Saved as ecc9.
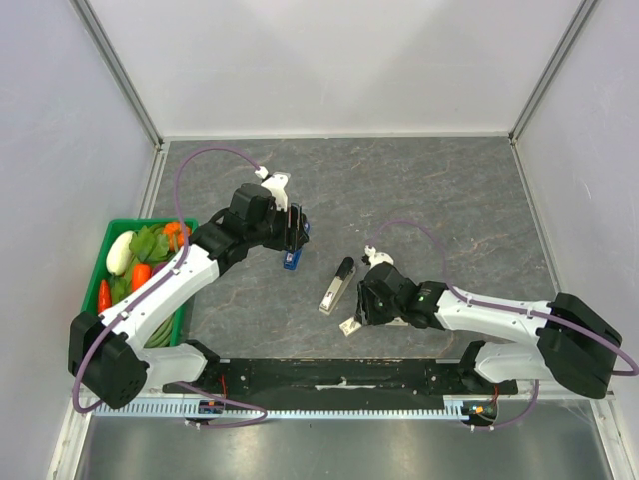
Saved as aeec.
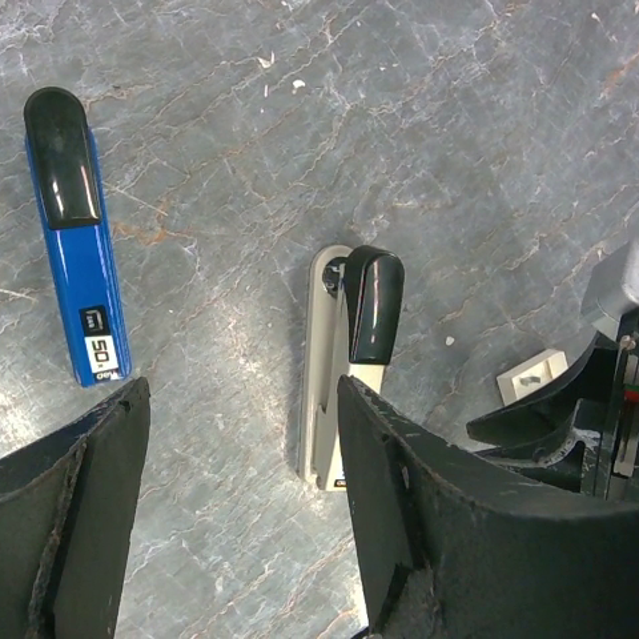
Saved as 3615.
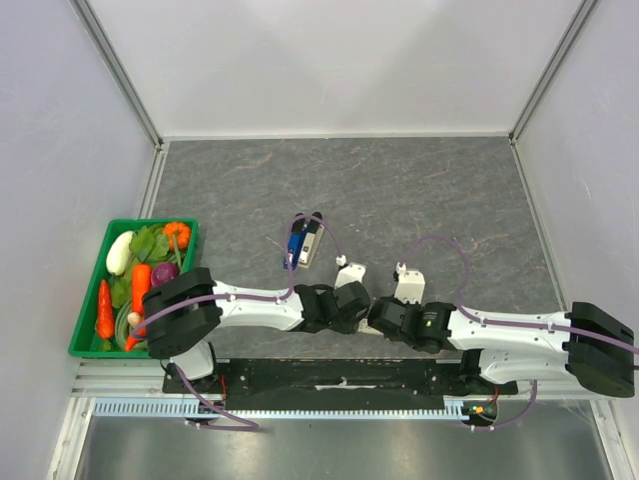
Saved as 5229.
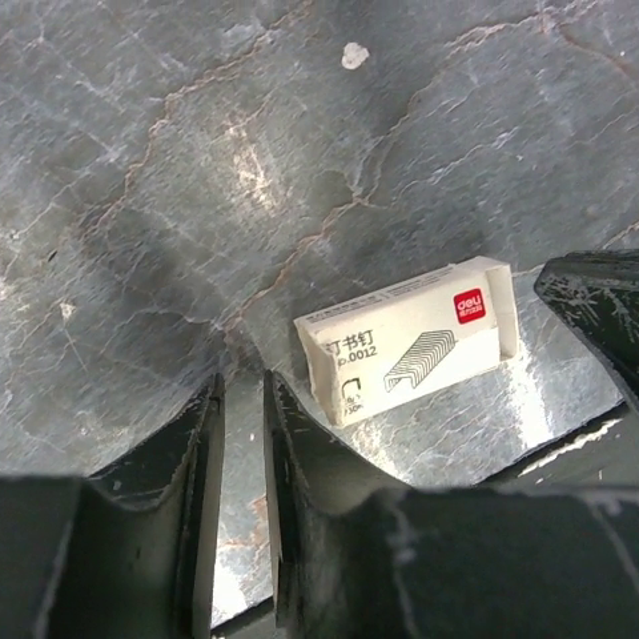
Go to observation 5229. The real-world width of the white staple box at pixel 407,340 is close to 3.3 cm.
